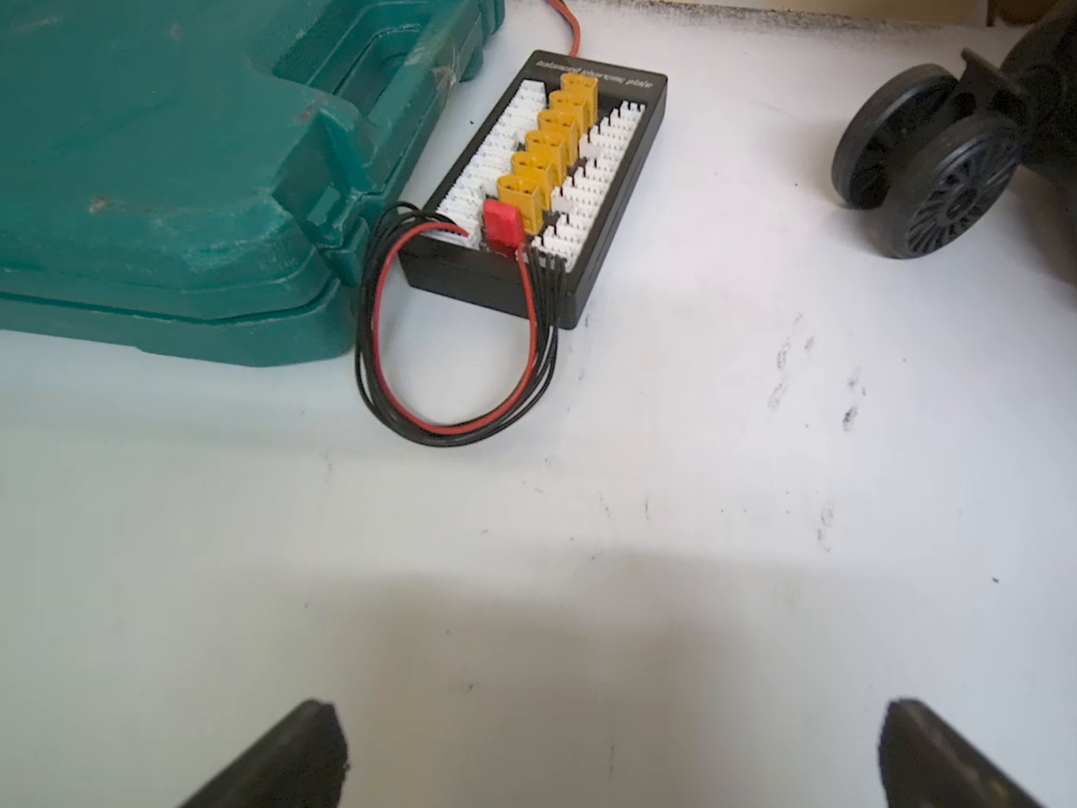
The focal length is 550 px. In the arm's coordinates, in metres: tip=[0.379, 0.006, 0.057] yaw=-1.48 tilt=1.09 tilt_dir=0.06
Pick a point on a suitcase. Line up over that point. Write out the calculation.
Suitcase: at (128, 123)
Going straight down, the gripper lands at: (600, 758)
Gap right in the picture ≈ -0.143 m
Gap up in the picture ≈ 0.146 m
Picture right, in the arm's axes = (cos(yaw), sin(yaw)) = (cos(-1.48), sin(-1.48)) = (0.091, -0.996)
Picture up, in the arm's axes = (-sin(yaw), cos(yaw)) = (0.996, 0.091)
Move = gap right × picture right + gap up × picture up = -0.143 × (0.091, -0.996) + 0.146 × (0.996, 0.091) = (0.132, 0.156) m
Target = tip + move = (0.379, 0.006) + (0.132, 0.156) = (0.511, 0.162) m
Length of the move = √(0.132² + 0.156²) = 0.204 m
Lined up before the move (within 0.02 m)? 0.204 ≥ 0.02, so no
